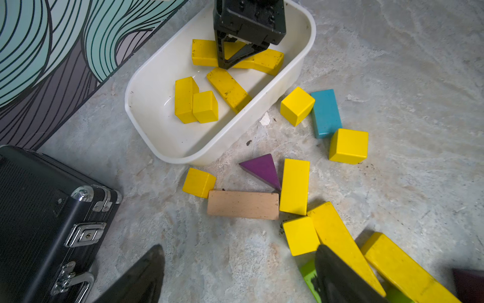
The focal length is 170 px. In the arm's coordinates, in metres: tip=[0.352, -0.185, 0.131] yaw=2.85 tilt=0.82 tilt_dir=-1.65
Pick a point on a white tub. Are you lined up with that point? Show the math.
White tub: at (157, 117)
Going straight down, the gripper lands at: (261, 231)
Offset right in the image ~ -0.157 m
Offset up in the image ~ 0.158 m
Image right, in the arm's axes = (cos(yaw), sin(yaw)) = (cos(2.85), sin(2.85)) = (-0.958, 0.287)
Image up, in the arm's axes = (-sin(yaw), cos(yaw)) = (-0.287, -0.958)
Move = offset right * image right + offset up * image up = -0.157 * (-0.958, 0.287) + 0.158 * (-0.287, -0.958) = (0.105, -0.196) m
New position = tip + move = (0.352, -0.185) + (0.105, -0.196) = (0.457, -0.381) m
Distance to move = sqrt(0.105**2 + (-0.196)**2) = 0.222 m
Lined up (within 0.02 m)? 0.222 >= 0.02, so no
